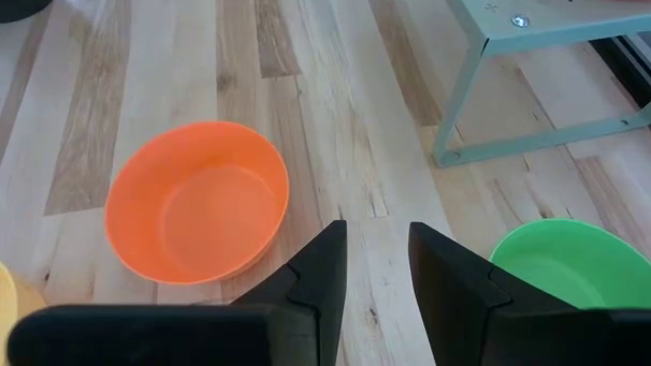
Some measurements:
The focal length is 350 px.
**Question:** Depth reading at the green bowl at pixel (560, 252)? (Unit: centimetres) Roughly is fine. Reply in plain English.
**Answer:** 23cm or so.

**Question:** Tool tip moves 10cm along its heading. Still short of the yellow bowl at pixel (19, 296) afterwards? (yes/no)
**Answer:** No

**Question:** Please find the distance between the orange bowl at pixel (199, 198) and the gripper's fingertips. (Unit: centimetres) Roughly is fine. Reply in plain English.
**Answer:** 20cm from the fingertips.

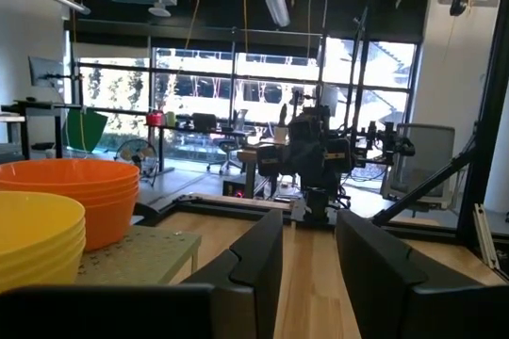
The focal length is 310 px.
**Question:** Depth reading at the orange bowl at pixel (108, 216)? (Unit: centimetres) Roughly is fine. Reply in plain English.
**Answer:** 26cm or so.

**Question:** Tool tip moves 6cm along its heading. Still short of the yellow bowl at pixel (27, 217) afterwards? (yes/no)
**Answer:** Yes

